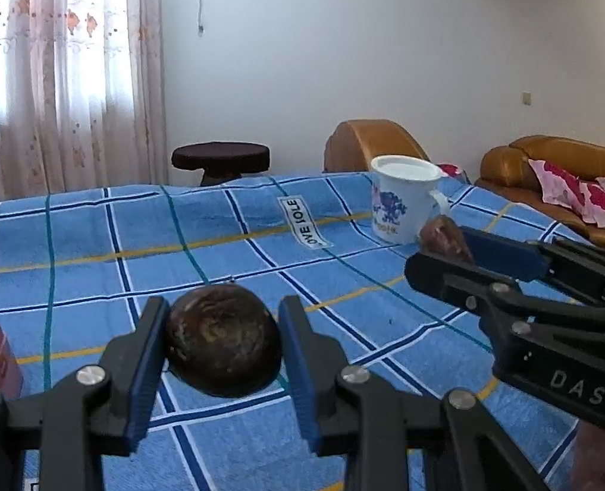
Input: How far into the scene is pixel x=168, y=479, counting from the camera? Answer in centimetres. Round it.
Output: 15 centimetres
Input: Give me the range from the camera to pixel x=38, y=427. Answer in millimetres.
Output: 57 millimetres
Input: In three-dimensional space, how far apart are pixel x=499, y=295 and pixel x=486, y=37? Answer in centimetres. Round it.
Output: 302 centimetres
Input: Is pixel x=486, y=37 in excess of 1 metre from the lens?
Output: yes
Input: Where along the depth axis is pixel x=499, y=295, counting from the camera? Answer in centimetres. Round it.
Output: 12 centimetres
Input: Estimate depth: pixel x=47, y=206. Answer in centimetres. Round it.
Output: 36 centimetres
